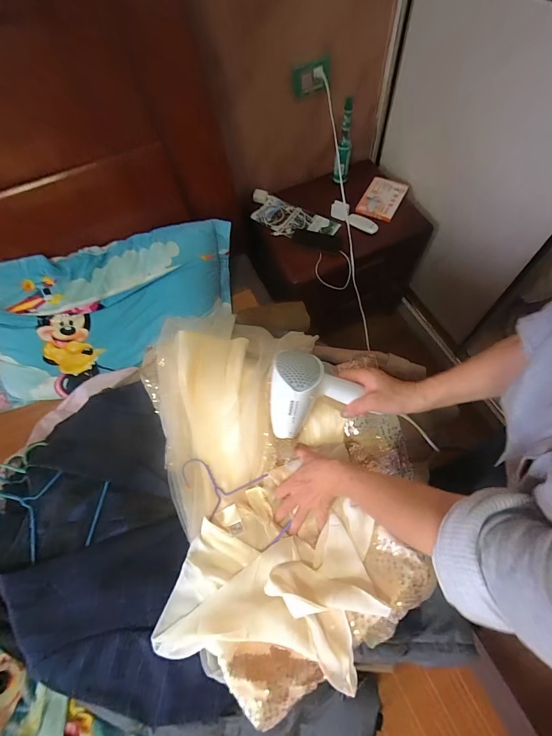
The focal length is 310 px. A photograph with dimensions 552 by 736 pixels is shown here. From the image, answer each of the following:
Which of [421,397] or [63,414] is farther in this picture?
[63,414]

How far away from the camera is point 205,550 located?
0.489 metres

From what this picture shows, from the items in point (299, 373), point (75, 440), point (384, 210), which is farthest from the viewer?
point (384, 210)

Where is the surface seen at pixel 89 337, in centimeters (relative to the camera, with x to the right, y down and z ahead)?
(-48.0, -7.0, 83.0)

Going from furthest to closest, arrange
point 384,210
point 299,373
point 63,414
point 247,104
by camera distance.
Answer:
point 384,210 > point 247,104 > point 63,414 > point 299,373

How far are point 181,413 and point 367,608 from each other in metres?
0.421

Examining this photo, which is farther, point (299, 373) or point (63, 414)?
point (63, 414)

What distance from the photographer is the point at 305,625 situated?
400 mm

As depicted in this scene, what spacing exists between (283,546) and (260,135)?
3.984 feet

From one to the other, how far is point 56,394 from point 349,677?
91.2 centimetres

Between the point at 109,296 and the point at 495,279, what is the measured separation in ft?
4.223

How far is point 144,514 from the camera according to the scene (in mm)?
537

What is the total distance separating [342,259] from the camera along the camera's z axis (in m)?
1.035

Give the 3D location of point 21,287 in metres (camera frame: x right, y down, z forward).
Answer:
(-0.642, -0.194, 0.833)

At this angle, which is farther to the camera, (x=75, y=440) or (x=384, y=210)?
(x=384, y=210)

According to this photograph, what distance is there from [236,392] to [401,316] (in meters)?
1.121

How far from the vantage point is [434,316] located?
126.9 cm

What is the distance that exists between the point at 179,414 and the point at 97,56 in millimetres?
979

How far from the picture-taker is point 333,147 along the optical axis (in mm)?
1116

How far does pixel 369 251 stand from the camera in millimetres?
1072

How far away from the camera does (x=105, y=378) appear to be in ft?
2.805

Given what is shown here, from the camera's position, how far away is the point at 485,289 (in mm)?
1191

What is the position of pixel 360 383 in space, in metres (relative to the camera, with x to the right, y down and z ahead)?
(0.124, 0.026, 0.455)
